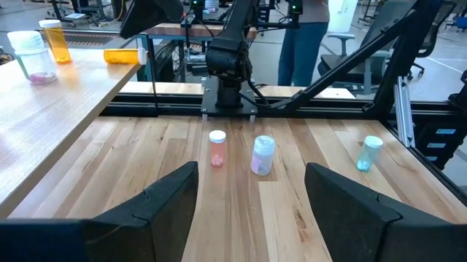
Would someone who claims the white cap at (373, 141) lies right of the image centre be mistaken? no
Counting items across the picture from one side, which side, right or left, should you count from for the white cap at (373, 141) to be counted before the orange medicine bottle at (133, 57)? right
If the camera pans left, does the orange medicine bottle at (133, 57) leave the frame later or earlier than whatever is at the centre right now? later
